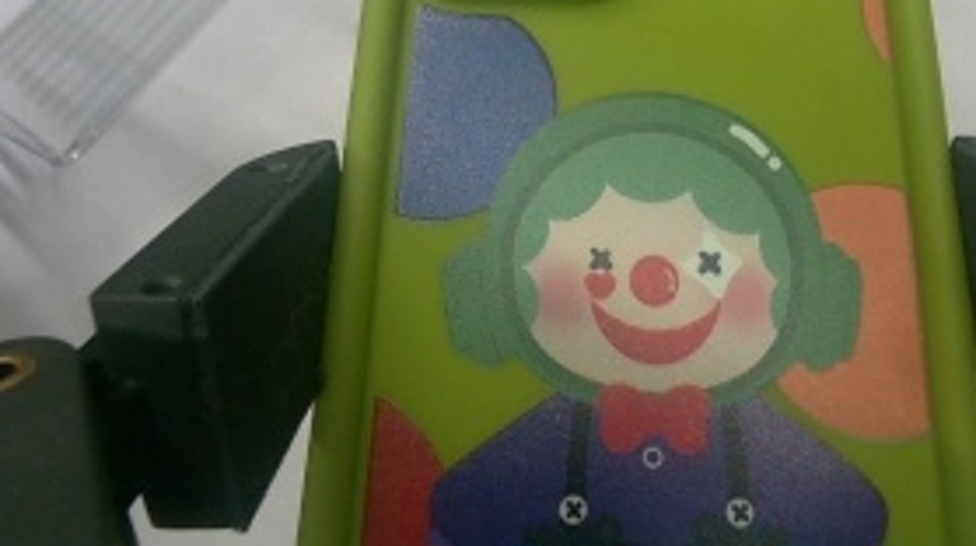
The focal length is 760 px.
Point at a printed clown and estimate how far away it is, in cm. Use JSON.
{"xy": [655, 502], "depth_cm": 7.4}
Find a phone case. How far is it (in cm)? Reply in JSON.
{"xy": [652, 421], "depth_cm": 7.7}
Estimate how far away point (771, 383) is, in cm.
7.8
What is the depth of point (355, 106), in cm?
8.8
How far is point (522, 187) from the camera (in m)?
0.09
